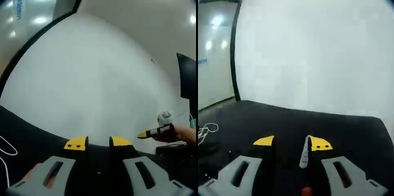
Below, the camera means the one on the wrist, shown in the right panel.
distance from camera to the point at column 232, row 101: 83.4 cm
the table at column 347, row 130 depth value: 28.7 cm
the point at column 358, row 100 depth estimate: 35.5 cm
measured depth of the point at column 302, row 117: 43.7 cm
